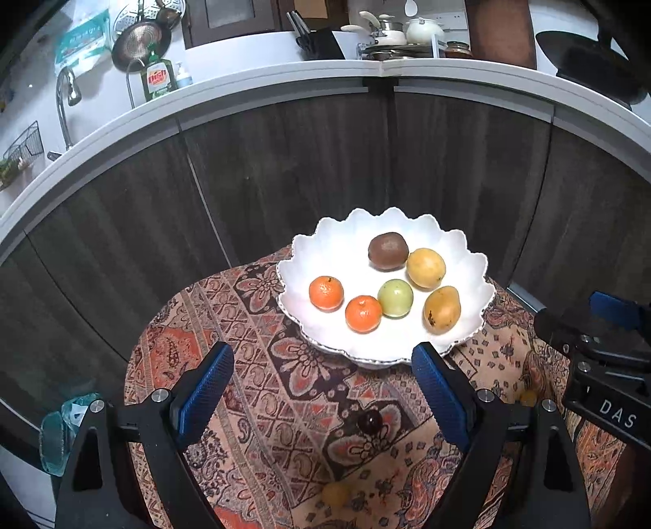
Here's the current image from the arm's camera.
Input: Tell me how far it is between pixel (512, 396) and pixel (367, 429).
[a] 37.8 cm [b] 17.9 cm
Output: b
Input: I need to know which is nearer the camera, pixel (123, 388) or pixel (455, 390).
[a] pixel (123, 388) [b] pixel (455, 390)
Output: b
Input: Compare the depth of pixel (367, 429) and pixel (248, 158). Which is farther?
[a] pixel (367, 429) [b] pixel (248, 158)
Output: b
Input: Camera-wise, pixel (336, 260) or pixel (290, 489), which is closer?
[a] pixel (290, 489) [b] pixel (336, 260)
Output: a
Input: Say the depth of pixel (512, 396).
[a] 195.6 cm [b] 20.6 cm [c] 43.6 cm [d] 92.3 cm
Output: b
